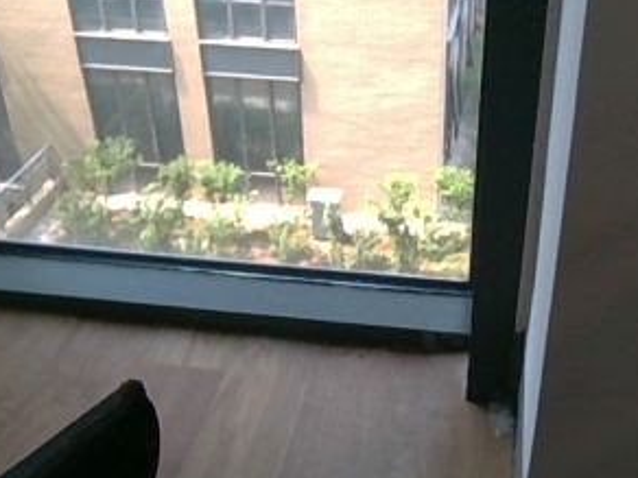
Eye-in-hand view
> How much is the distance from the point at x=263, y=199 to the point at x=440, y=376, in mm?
Roughly 325 millimetres in a straight line.
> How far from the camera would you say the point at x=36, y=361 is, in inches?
Close to 44.0 inches.
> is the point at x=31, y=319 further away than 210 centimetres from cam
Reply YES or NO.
NO
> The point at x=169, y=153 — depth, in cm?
113.2 centimetres, roughly.
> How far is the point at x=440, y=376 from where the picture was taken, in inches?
It's about 39.2 inches away.
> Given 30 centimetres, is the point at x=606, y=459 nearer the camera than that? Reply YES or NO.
NO
